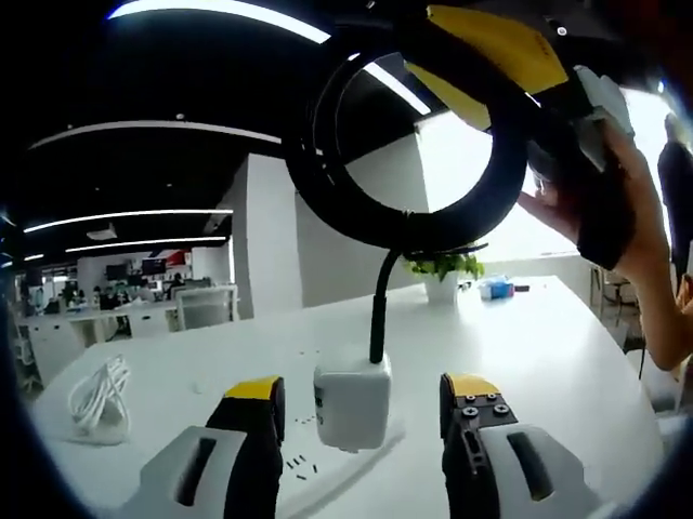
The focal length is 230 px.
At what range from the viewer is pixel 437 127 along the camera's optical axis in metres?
2.17

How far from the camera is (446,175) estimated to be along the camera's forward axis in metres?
2.20

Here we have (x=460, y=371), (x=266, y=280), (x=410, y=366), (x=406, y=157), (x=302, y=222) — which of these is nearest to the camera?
(x=460, y=371)

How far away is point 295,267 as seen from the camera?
3220mm

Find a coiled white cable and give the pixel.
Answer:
[92, 396]

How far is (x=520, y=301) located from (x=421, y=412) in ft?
2.38

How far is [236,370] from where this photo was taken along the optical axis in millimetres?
373

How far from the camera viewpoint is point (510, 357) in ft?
1.03

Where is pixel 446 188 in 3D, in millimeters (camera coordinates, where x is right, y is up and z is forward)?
(960, 904, 2211)

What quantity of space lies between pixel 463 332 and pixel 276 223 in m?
2.98

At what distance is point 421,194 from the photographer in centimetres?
238.6

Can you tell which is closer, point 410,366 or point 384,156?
point 410,366

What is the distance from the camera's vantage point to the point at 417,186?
7.920 feet

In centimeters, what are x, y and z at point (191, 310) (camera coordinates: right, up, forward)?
(-108.5, -24.8, 119.9)

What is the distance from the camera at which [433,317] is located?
0.68 m

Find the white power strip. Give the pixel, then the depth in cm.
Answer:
(353, 407), 8.9 cm

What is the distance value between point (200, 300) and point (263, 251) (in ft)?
5.65

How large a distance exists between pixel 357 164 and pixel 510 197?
10.588 ft

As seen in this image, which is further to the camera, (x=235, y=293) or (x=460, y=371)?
(x=235, y=293)

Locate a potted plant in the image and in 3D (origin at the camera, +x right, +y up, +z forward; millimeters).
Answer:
(443,273), at (326, -1, 826)
